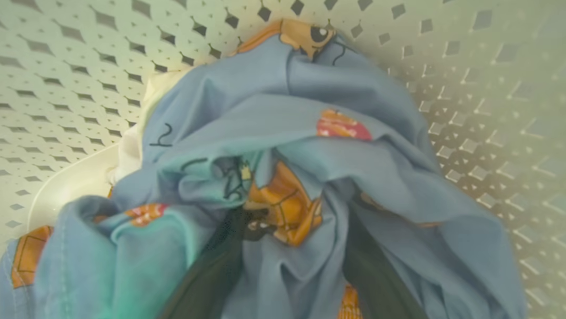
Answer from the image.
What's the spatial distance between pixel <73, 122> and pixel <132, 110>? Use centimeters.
2.4
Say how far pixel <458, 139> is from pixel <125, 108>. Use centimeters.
17.3
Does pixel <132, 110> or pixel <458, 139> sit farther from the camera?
pixel <458, 139>
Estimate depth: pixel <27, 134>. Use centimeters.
11.2
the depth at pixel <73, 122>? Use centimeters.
11.5
